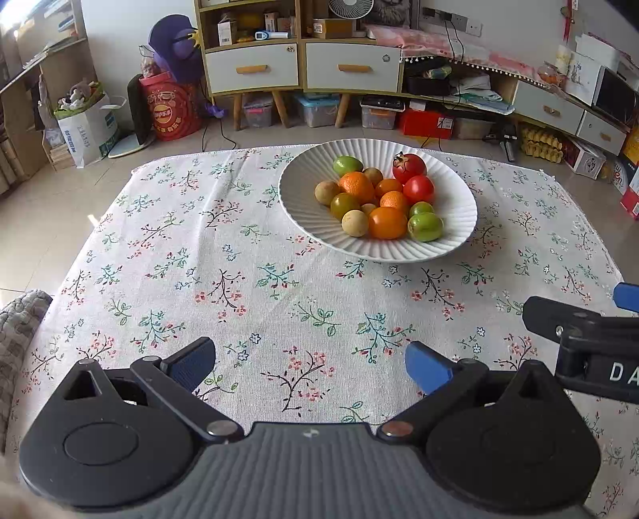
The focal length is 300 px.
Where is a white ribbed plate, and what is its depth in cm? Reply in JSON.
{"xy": [311, 166], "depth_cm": 32.7}
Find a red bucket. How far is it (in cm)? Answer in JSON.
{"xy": [171, 102], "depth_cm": 104.2}
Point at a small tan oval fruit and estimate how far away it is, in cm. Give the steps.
Position in the image: (354, 222)
Endpoints: (341, 223), (368, 223)
Apparent span = 368 - 341 = 27 px
Real span: about 2.4 cm
Depth = focal length * real span / apparent span = 300 * 2.4 / 27 = 26.7 cm
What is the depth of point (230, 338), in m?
0.237
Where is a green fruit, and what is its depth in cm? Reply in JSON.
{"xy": [424, 226], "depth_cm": 24.6}
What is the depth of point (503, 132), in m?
1.016
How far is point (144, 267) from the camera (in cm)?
28.9
